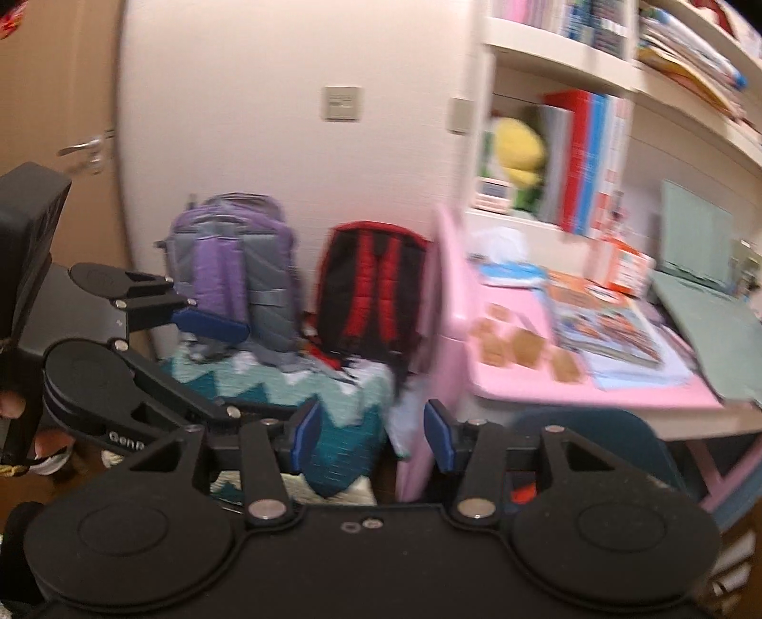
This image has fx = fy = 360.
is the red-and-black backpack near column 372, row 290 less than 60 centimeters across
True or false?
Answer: true
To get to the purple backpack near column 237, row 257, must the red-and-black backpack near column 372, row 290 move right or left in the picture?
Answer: left
